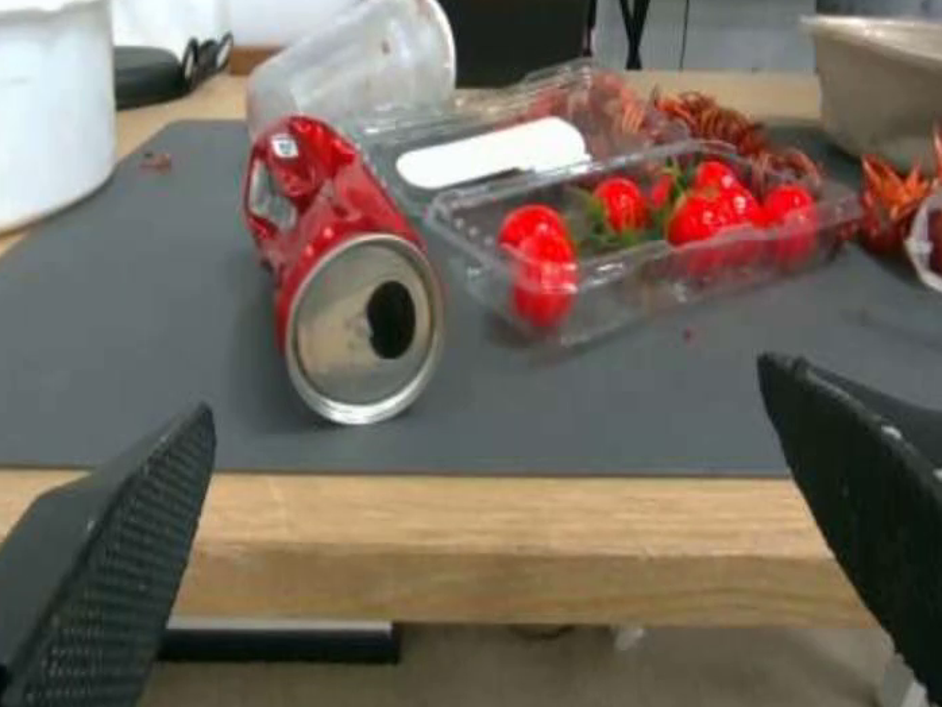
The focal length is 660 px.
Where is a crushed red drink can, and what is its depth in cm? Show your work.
Pixel: (358, 294)
Edges: (275, 285), (421, 245)
Span in pixels = sqrt((421 - 275)^2 + (285 - 245)^2) = 151 px
Real span ≈ 4.7 cm
Distance = focal length * real span / span in pixels = 660 * 4.7 / 151 = 20.5 cm
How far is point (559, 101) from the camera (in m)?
0.446
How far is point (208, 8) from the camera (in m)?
0.765
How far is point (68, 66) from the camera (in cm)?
36.0
